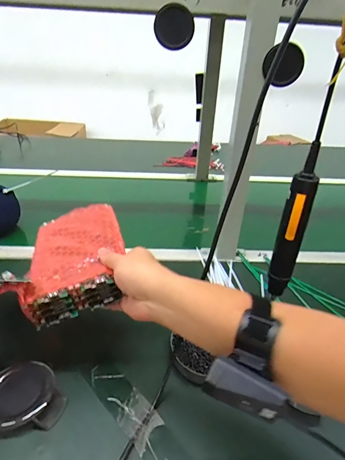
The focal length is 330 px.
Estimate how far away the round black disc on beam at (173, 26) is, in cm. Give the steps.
Edge pixels: (173, 3), (173, 51)
True size across the line of sight ≈ 7.6 cm
Apparent size = 51 - 3 = 48 px
Distance from the camera = focal length × true size / apparent size = 330 × 7.6 / 48 = 52.2 cm
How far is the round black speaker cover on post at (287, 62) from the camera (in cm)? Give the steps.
Edge pixels: (279, 43), (279, 87)
True size across the line of sight ≈ 7.2 cm
Apparent size = 87 - 43 = 44 px
Distance from the camera = focal length × true size / apparent size = 330 × 7.2 / 44 = 54.0 cm
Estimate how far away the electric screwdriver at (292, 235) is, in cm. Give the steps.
Edge pixels: (308, 173), (272, 299)
True size across the line of sight ≈ 17.4 cm
Apparent size = √((308 - 272)² + (299 - 173)²) = 131 px
Distance from the camera = focal length × true size / apparent size = 330 × 17.4 / 131 = 43.8 cm
